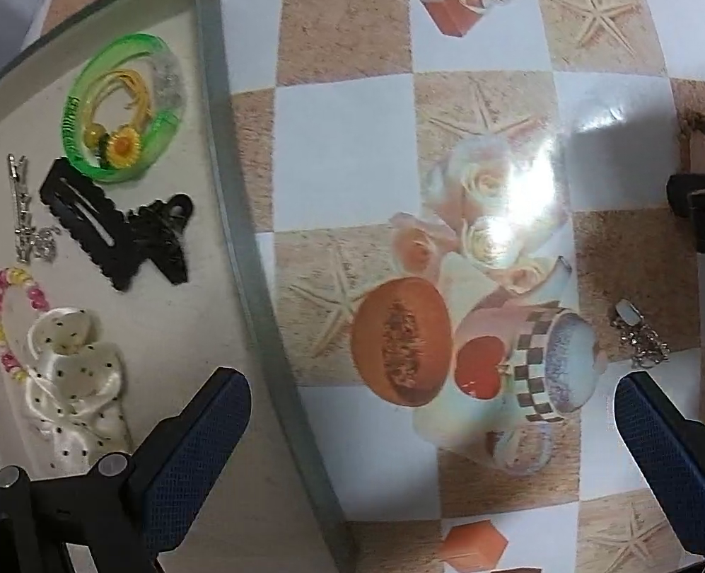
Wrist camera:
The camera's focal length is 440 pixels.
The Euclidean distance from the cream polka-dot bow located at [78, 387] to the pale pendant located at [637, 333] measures 254 millimetres.
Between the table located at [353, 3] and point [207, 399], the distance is 183 millimetres.
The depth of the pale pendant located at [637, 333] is 160 millimetres.
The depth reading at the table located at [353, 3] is 179 millimetres.
